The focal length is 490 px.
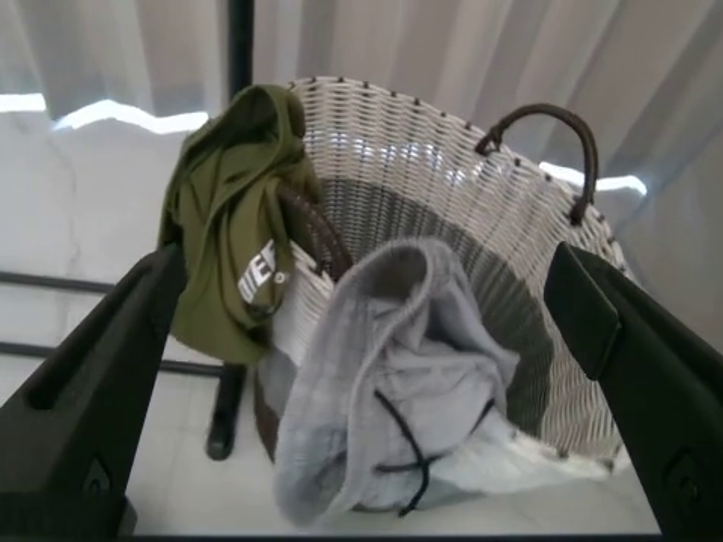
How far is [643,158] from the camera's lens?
1.278 m

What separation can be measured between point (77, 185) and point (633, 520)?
1.225m

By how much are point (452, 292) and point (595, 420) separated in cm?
20.8

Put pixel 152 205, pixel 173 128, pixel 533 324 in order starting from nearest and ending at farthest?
pixel 533 324 < pixel 152 205 < pixel 173 128

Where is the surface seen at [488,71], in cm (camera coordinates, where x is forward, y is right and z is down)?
(111.8, 28.9, -45.6)

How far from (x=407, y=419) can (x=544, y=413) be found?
24.8 cm

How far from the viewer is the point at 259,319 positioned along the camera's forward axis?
381 millimetres

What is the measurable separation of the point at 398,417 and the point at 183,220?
230 mm

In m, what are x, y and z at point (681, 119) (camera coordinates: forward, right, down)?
(1.184, 0.758, -0.360)

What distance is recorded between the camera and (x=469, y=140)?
1.936 feet

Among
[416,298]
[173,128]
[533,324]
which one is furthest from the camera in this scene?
[173,128]

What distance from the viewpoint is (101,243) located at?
0.931m

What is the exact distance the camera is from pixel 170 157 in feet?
3.720

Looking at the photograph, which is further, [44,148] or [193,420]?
[44,148]

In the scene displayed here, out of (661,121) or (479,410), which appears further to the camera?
(661,121)

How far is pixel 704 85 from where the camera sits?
1.122m

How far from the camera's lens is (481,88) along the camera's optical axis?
1.150m

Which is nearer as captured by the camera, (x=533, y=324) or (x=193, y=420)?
(x=533, y=324)

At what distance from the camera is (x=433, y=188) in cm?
66.9

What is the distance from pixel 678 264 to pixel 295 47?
96.0cm

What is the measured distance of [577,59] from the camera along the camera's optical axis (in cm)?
108.8

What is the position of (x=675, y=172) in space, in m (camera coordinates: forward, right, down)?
(1.147, 0.720, -0.227)
